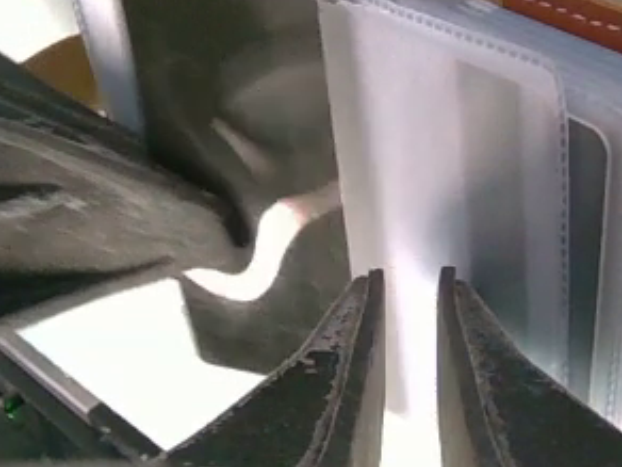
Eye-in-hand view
[INFO] far object the point at column 231, row 135 vs the point at column 303, row 382: The point at column 231, row 135.
[INFO] the point at column 344, row 224 distance to camera: 16.6 cm.
[INFO] the point at column 82, row 408 camera depth: 44.5 cm.
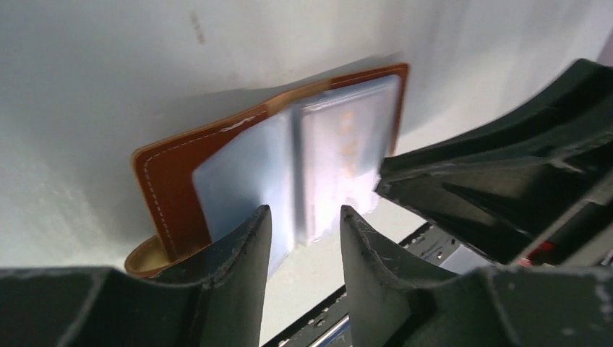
[INFO] far object the point at column 496, row 162 vs the point at column 467, row 125: The point at column 467, row 125.
[INFO] the point at column 129, row 40 distance to camera: 9.9 cm.
[INFO] the point at column 364, row 156 camera depth: 18.7 cm.
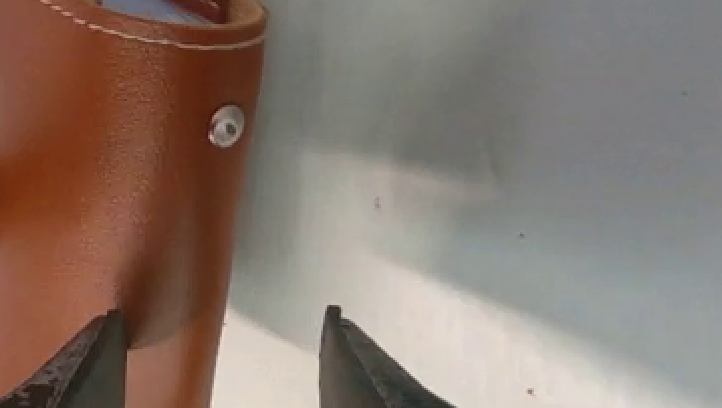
[INFO] the point at column 441, row 68 distance to camera: 13.7 cm.
[INFO] the point at column 623, row 133 camera depth: 12.4 cm.
